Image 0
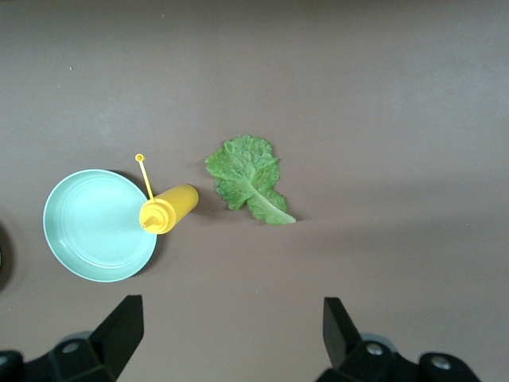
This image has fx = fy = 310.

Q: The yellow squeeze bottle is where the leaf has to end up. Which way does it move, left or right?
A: left
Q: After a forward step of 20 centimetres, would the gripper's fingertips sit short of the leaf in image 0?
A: yes
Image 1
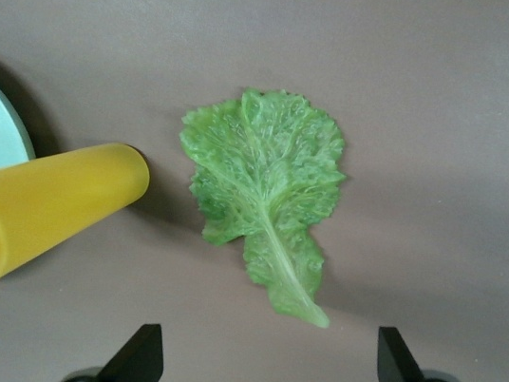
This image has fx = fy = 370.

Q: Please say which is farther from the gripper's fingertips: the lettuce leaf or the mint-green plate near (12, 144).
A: the mint-green plate
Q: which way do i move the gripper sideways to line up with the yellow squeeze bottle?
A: left
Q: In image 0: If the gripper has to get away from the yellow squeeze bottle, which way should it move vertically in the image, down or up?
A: down
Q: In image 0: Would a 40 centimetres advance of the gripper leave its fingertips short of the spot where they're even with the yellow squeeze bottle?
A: no
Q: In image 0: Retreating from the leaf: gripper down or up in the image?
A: down
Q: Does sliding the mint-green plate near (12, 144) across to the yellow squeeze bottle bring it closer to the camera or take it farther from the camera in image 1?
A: closer
